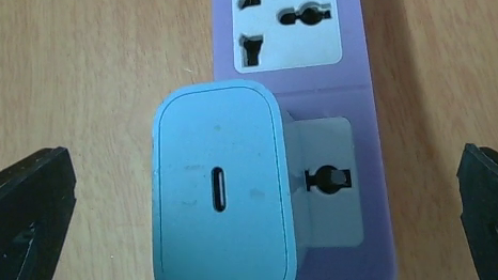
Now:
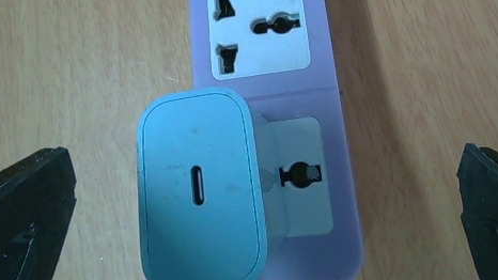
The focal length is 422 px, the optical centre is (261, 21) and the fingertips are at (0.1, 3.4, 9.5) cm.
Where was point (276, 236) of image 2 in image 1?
[301, 248]
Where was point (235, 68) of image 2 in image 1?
[259, 61]
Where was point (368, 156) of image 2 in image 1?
[399, 162]
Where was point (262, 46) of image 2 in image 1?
[289, 38]
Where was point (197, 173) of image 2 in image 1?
[218, 176]
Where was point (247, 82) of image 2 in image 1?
[272, 77]
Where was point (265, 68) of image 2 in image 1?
[292, 62]
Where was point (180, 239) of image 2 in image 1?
[197, 250]
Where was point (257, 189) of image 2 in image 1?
[285, 195]
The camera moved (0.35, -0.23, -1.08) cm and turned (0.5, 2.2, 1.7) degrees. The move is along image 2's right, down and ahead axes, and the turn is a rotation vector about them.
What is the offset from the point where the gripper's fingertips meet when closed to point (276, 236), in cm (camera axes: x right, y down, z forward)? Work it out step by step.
Match in image 1: (301, 248)
Lens distortion: small
With the camera's turn undone = (301, 248) rotated by (-0.5, -2.2, -1.7) degrees = (292, 251)
Disparity in x = 292 − 276 = 16 px
Pixels from centre = 292 − 261 = 31 px
Depth = (focal length × move right − pixels from centre × move ahead) / disparity = (422 × 0.35 − 31 × (-1.08)) / 16 = (147.7 − (-33.48)) / 16 = 181.18 / 16 = 11.3 cm
Right of the camera = (x − centre x) × depth / focal length = (276 − 261) × 11.3 / 422 = 0.4 cm
Down from the camera = (y − centre y) × depth / focal length = (236 − 21) × 11.3 / 422 = 5.8 cm
Offset = (right, down, depth) − fingertips = (0.4, 5.8, 11.3) − (0.1, 3.4, 9.5) = (0.3, 2.4, 1.8) cm
Is that point where the fingertips would close? no
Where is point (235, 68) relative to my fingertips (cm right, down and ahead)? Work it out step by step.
Match in image 1: (259, 61)
Lens distortion: small
With the camera's turn undone = (259, 61) rotated by (-0.5, -2.2, -1.7) degrees = (244, 65)
Disparity in x = 244 − 235 = 9 px, too small to triangulate
Depth ≈ 14.3 cm
Right of the camera = (x − centre x) × depth / focal length = (235 − 261) × 14.3 / 422 = -0.9 cm
Down from the camera = (y − centre y) × depth / focal length = (68 − 21) × 14.3 / 422 = 1.6 cm
Offset = (right, down, depth) − fingertips = (-0.9, 1.6, 14.3) − (0.1, 3.4, 9.5) = (-1.0, -1.8, 4.8) cm
Is that point where the fingertips would close? no
